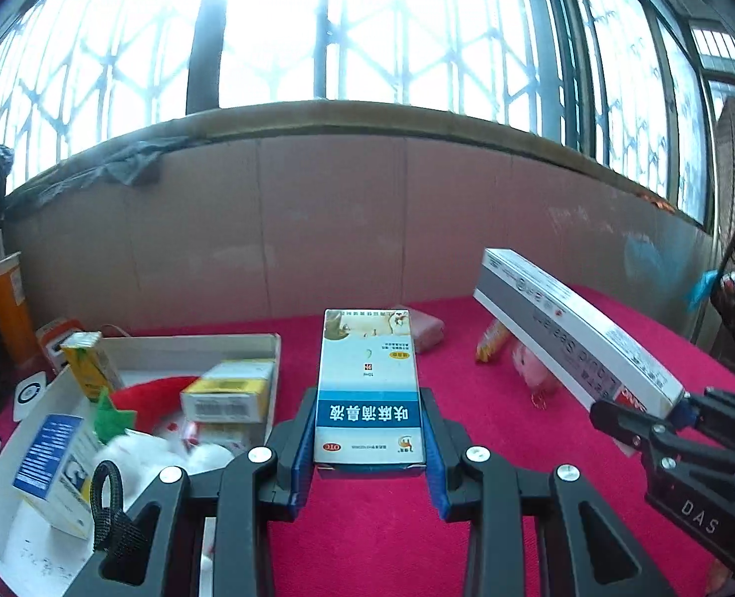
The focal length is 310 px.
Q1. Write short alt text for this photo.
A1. Two grippers hold boxes above a crimson-covered table with a white tray of items at the left.

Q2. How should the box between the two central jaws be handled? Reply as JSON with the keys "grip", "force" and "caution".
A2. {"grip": "hold it by its two opposite sides", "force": "light but steady", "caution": "avoid squeezing hard, as the box could be crushed"}

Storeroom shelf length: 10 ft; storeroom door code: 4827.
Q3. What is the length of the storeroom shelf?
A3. The storeroom shelf is 10 ft long.

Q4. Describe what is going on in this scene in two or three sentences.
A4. Dark gripper jaws hold a printed box upright over a table covered in crimson cloth, while another gripper at the right holds a long carton at a tilt. A white tray on the left contains several small boxes and some soft-looking items. Behind the table are a tiled wall and bright windows with a lattice pattern.

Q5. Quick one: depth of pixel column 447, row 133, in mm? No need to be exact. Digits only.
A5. 423

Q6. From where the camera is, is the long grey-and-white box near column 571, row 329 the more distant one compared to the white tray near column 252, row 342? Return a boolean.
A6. false

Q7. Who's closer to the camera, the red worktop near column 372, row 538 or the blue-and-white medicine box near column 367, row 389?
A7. blue-and-white medicine box

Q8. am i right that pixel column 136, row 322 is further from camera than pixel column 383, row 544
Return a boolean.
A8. true

